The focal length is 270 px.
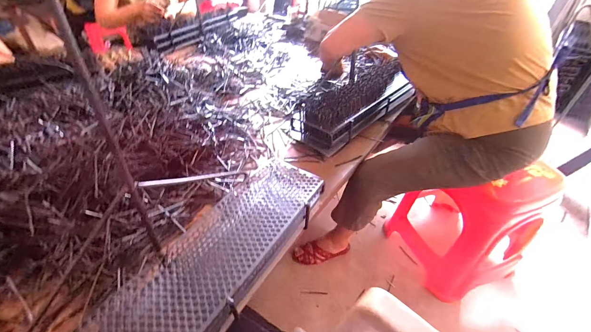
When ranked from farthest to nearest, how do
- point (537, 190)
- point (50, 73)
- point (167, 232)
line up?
1. point (50, 73)
2. point (537, 190)
3. point (167, 232)

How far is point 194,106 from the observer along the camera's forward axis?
0.772 meters

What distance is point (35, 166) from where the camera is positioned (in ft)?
1.889

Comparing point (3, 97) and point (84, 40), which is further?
point (84, 40)

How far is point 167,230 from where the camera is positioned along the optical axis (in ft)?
1.906

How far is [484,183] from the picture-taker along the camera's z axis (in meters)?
0.802

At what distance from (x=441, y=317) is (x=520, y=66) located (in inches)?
32.14

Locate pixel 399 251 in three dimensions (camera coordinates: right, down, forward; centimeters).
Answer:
(44.9, 37.0, 119.7)

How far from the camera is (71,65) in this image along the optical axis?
1033mm

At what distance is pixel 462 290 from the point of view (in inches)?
38.32

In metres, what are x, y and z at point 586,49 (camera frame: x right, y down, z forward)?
(1.857, -0.743, 1.781)

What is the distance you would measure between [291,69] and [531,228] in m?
1.126

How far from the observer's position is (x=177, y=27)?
53.80 inches

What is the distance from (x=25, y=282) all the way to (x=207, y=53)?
3.801 ft

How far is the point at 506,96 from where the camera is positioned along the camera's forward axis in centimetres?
69.7

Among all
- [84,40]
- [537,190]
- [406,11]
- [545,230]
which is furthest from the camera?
[84,40]

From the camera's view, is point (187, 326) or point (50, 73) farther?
point (50, 73)

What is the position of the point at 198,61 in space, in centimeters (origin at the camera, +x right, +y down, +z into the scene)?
(-45.4, -49.1, 127.1)

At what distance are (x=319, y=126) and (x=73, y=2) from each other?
2082 millimetres

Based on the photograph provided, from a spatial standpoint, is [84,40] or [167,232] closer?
[167,232]

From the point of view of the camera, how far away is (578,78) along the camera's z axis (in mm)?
1846

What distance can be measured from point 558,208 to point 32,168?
6.743 ft

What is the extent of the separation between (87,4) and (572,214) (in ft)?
10.294
